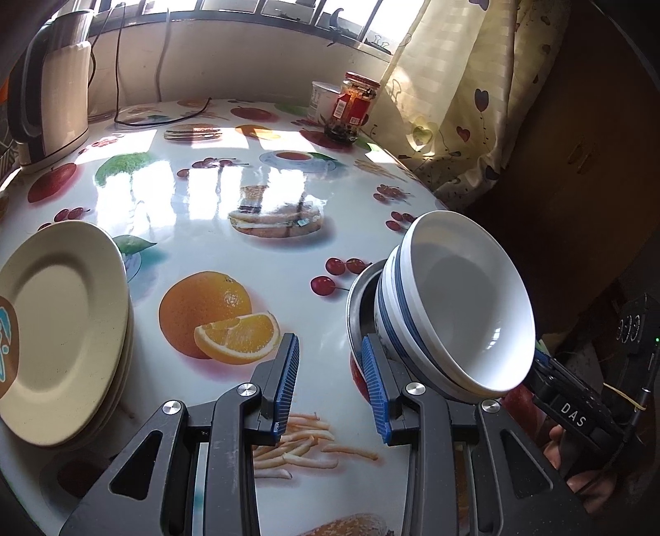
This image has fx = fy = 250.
Query: Estimate how far from the lens the spot at pixel column 511, row 123 is.
[1] 35.0 in
[2] 50.4 in
[3] 24.3 in
Result: 3
Query: nearer the camera? the spot at pixel column 453, row 476 or the spot at pixel column 364, row 240
[1] the spot at pixel column 364, row 240
[2] the spot at pixel column 453, row 476
Result: 2
Query: Estimate how far the spot at pixel column 453, row 476 lies from the spot at pixel column 364, row 240 in the physical scene.
[1] 16.0 in
[2] 9.0 in
Result: 2
Query: I'm wondering how far the spot at pixel column 509, row 196 is from the spot at pixel column 278, row 297.
[1] 68.4 in
[2] 23.5 in
[3] 116.6 in
[4] 40.1 in
Result: 4
Query: I'd like to know the distance between the spot at pixel column 135, row 275 and the spot at pixel column 465, row 184.
[1] 15.9 in
[2] 27.3 in
Result: 2
Query: i need the depth for the spot at pixel column 509, row 196
[1] 30.7 in
[2] 15.9 in
[3] 59.3 in
Result: 1
Query: Can you tell how far the spot at pixel column 278, row 297 is from the camera?
[1] 3.5 in
[2] 7.0 in
Result: 2
